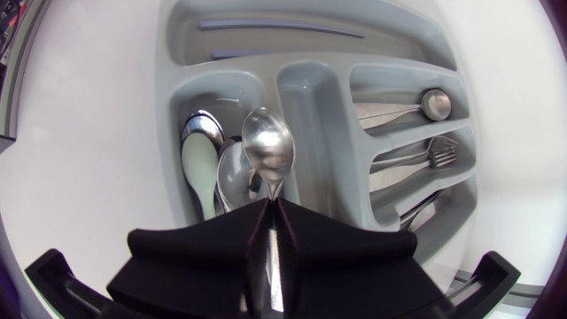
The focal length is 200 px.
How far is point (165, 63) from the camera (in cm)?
10.5
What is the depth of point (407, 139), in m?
0.169
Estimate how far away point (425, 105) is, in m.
0.201
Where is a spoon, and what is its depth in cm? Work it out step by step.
Position in the image: (268, 142)
Edges: (251, 112), (286, 176)
Span in the image = sqrt((286 - 251)^2 + (176 - 112)^2) = 73 px
Physical span: about 3.8 cm
Distance from the camera = focal length * physical span / span in the image = 200 * 3.8 / 73 = 10.4 cm
